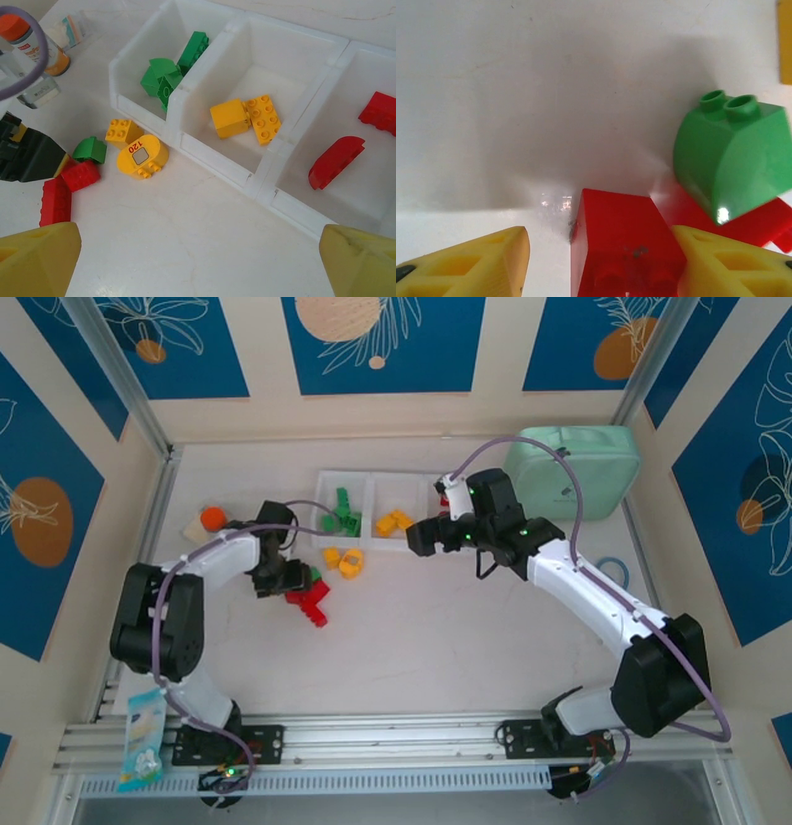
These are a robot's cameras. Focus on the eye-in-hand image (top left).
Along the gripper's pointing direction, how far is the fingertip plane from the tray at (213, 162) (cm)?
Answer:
16.4 cm ahead.
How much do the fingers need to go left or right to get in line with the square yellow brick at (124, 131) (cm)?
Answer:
It comes to 9.8 cm left.
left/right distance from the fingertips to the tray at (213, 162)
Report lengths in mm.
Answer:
16 mm right.
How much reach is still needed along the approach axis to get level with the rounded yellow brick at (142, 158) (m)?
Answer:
About 0.196 m, forward only.
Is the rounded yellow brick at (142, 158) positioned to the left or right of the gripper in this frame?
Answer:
Left for the rounded yellow brick at (142, 158).
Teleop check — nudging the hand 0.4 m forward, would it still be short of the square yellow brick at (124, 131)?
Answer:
No.
